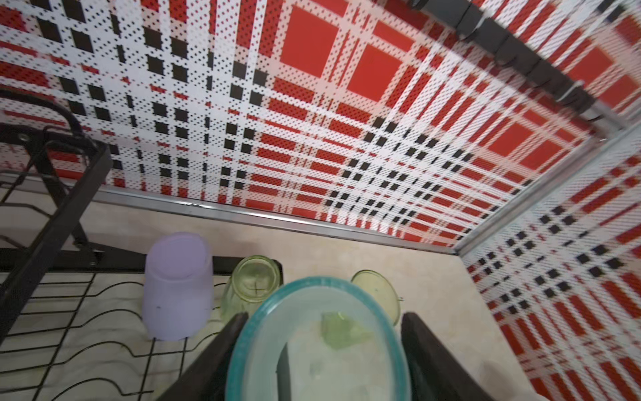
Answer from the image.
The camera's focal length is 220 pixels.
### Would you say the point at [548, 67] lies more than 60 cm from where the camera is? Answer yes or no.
no

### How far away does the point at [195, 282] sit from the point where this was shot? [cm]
I'd say 24.5 cm.

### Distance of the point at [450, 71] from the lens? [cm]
Its depth is about 38.0 cm.

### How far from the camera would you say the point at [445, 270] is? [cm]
Estimated at 66.2 cm.

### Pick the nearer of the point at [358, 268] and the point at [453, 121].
The nearer one is the point at [453, 121].

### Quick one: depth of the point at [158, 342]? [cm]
29.8 cm, roughly.

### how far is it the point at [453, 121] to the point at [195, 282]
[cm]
About 50.8 cm.

